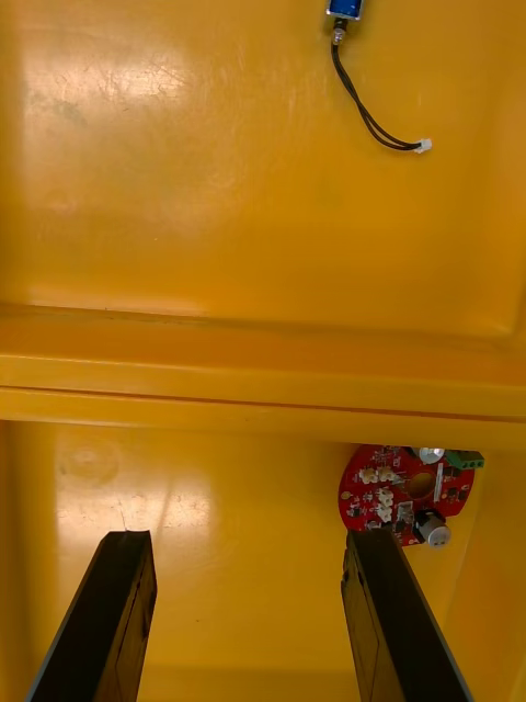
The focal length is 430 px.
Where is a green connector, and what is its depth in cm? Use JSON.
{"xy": [457, 459], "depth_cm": 25.9}
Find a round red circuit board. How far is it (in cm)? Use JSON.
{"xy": [373, 486], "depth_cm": 26.0}
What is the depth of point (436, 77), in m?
0.210
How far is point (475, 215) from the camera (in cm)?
22.9
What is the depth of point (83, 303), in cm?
23.9
